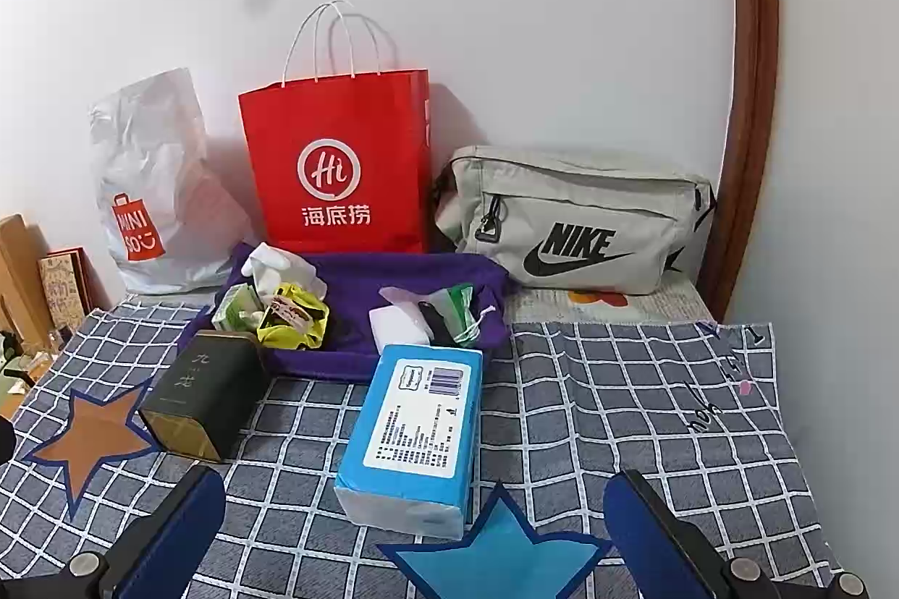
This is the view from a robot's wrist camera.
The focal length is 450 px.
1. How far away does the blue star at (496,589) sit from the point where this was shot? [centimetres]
27.1 centimeters
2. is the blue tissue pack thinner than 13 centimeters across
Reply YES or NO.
YES
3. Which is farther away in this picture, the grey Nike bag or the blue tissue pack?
The grey Nike bag
